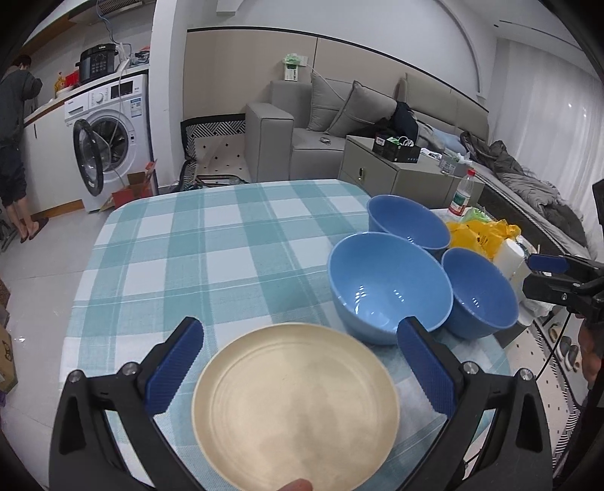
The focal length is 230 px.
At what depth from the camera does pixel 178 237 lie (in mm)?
401

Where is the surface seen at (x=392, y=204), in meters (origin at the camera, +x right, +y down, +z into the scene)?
(0.187, -0.096, 0.441)

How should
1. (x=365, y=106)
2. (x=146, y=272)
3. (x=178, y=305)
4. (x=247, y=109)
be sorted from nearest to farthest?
(x=178, y=305) → (x=146, y=272) → (x=365, y=106) → (x=247, y=109)

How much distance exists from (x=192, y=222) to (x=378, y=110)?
58.71 inches

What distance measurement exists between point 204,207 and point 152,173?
1034mm

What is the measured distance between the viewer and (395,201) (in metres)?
0.440

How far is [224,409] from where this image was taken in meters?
0.192

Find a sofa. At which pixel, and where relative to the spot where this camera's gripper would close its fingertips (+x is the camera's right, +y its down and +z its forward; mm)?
[316, 155], offset (88, -581, 1110)

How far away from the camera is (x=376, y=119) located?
1.389 meters

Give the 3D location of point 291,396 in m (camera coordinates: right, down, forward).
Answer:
(-0.010, 0.160, 0.219)

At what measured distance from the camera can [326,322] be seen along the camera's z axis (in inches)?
12.05

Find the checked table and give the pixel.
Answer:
(211, 261)

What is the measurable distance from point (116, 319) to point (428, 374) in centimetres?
37.0

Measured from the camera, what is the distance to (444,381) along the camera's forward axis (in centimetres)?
6.1

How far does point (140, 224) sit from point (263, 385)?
416 mm

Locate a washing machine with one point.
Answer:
(110, 140)

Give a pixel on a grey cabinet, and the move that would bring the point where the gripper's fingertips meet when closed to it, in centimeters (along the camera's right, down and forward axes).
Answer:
[400, 174], offset (36.4, -31.4, 62.7)

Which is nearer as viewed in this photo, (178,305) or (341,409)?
(341,409)

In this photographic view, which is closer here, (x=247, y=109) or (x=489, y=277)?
(x=489, y=277)

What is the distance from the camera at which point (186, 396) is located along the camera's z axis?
201 mm

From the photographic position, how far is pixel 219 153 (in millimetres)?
1773
